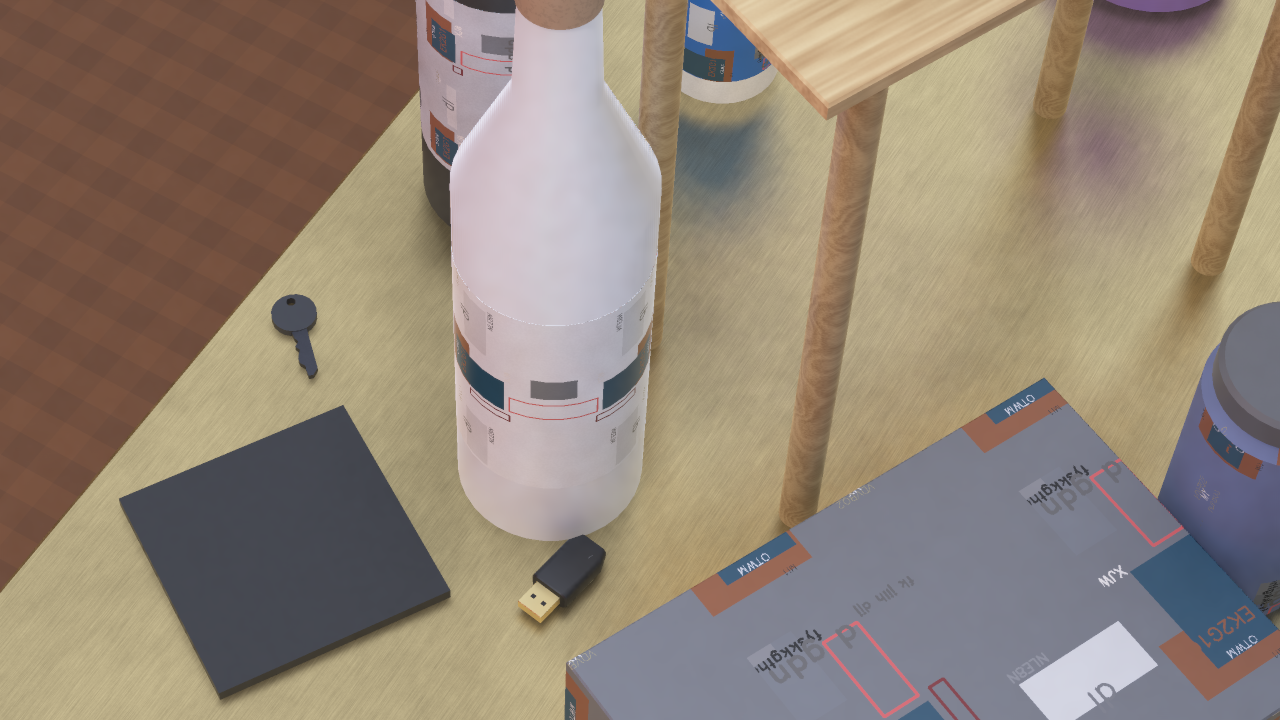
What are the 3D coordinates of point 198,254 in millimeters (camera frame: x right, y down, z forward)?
(-350, -84, 2220)

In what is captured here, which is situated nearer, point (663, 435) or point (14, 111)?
point (663, 435)

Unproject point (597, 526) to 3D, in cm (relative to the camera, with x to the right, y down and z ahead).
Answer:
(-1.7, 6.7, 113.6)

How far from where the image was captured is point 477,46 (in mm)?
1114

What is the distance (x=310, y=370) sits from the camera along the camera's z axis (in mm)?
1174

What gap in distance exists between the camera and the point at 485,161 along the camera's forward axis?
0.975 meters

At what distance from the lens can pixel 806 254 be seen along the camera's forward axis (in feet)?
4.010

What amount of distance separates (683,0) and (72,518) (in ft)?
1.097

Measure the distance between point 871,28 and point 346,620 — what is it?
343 mm

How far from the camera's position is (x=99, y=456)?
6.919ft

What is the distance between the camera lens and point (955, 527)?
1.068m

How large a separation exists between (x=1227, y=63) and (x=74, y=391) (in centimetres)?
111.3

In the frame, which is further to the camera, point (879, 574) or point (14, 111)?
point (14, 111)

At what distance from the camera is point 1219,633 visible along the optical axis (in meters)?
1.046

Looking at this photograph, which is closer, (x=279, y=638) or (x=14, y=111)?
(x=279, y=638)

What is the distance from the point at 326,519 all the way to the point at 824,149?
0.291 m

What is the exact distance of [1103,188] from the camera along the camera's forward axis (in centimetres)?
124.9
